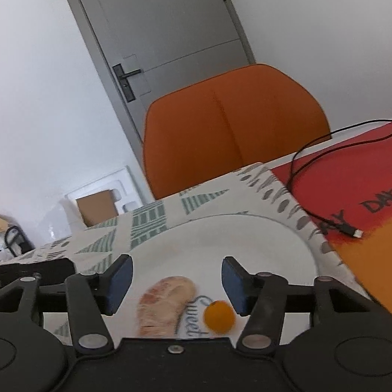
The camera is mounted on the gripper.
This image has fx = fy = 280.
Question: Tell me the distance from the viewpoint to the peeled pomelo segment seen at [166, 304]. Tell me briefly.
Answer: Looks like 225 mm.

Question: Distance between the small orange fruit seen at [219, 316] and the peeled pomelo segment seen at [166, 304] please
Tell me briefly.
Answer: I get 54 mm.

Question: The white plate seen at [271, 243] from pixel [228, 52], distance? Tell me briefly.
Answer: roughly 1543 mm

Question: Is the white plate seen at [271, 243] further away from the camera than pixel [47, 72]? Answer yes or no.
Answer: No

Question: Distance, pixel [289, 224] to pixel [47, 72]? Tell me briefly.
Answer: Best guess: 1661 mm.

